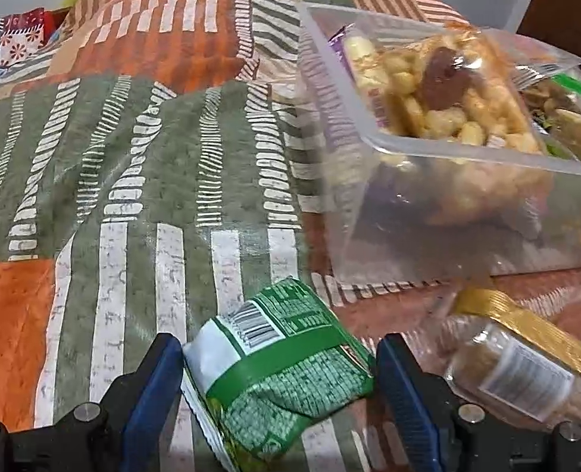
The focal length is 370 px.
(1) What's the z-distance of the green snack packet at 278,380 from the camera?
A: 0.374 m B: 0.102 m C: 0.195 m D: 0.716 m
Solution: B: 0.102 m
(2) Find the real distance, not the image one, between the green snack packet at 278,380 and the striped quilt at 114,172.
A: 0.033 m B: 0.017 m C: 0.116 m D: 0.062 m
Solution: C: 0.116 m
(3) the striped quilt at 114,172 further from lens than the gold strip at 566,346
A: Yes B: No
Solution: A: Yes
